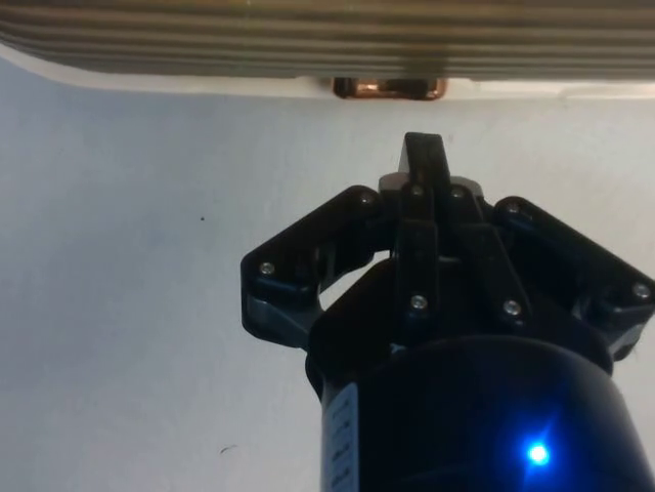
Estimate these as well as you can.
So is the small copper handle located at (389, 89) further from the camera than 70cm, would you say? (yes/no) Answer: No.
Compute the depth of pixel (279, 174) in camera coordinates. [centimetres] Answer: About 42.1cm.
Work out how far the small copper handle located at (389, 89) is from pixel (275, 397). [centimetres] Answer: About 27.0cm.
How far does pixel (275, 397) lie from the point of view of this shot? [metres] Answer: About 0.518m.
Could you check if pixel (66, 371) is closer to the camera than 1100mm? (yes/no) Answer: Yes.
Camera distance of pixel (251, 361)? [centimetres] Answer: About 49.8cm.
